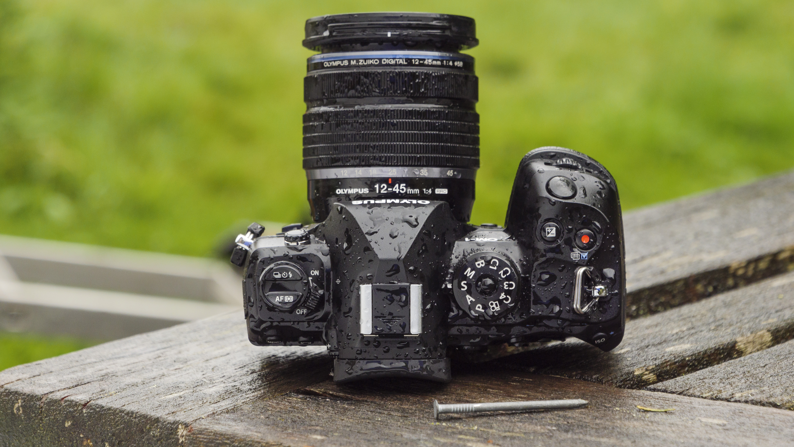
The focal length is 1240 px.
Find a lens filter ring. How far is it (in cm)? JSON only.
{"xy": [391, 31], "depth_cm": 45.0}
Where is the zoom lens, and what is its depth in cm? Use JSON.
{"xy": [391, 109], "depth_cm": 45.2}
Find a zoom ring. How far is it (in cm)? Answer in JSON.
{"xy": [391, 160], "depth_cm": 45.3}
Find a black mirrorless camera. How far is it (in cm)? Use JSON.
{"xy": [419, 216], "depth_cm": 43.9}
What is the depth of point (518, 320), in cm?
44.2
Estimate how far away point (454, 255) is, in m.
0.45
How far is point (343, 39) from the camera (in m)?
0.45
